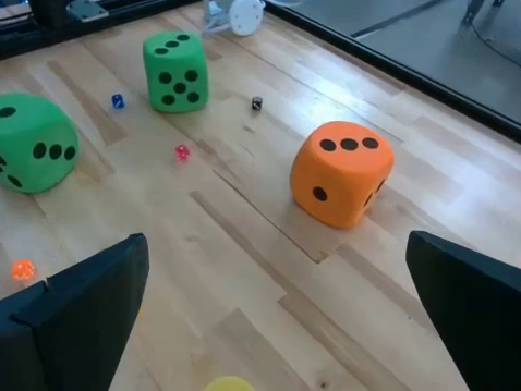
For someone facing the lens head-on, which arm, left or right, could reach the soft orange-red die located at (344,160) without crossing their body?
Answer: Left.
If a vertical line swept across the image from right to left, which would it hit last: the teal die located at (172,49) or the soft orange-red die located at (344,160)?
Answer: The teal die.
If only the left half of the picture were blacked out, would the teal die located at (172,49) be mostly blacked out too?
Answer: Yes.
